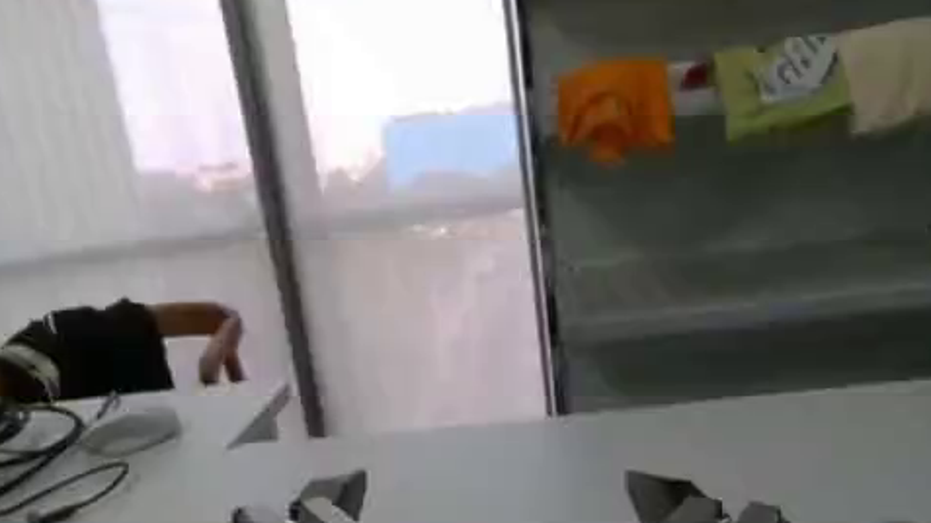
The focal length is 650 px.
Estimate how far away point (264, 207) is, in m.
1.75
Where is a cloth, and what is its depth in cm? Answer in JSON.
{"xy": [906, 57], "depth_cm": 99.1}
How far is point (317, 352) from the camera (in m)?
1.85
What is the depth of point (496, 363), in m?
1.79
